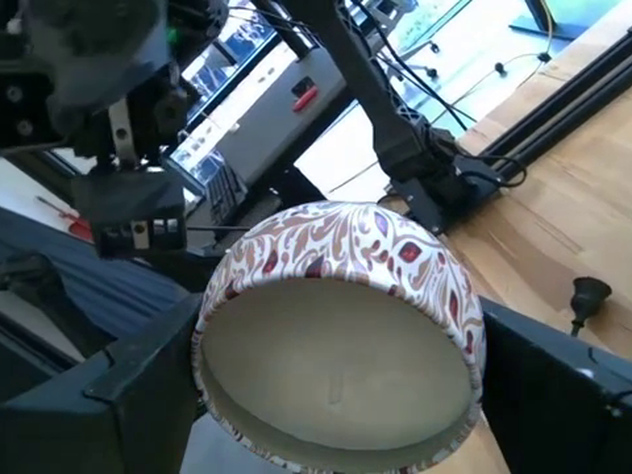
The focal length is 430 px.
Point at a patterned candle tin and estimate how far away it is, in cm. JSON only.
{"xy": [339, 331], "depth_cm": 9.7}
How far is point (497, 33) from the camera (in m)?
2.86
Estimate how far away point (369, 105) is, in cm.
55.5
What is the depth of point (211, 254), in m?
0.63
